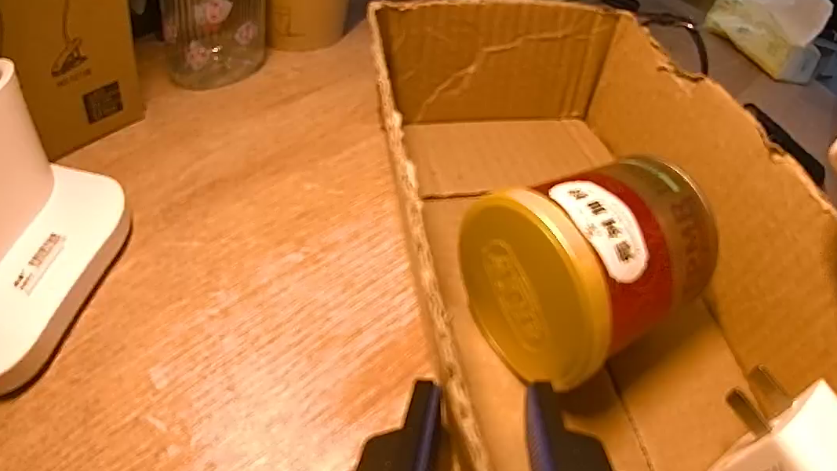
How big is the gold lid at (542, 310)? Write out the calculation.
Physical size ≈ 5.4 cm
Edge pixels: (510, 189), (563, 389)
Size in pixels = √((563 − 510)² + (389 − 189)²) = 207 px
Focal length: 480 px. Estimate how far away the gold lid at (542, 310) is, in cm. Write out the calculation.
Distance = focal length × physical size ÷ size in pixels = 480 × 5.4 ÷ 207 = 12.5 cm
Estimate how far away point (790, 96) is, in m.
0.403
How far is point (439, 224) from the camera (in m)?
0.182
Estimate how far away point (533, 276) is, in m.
0.119
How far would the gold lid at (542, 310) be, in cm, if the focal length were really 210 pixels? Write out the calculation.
Distance = focal length × physical size ÷ size in pixels = 210 × 5.4 ÷ 207 = 5.5 cm
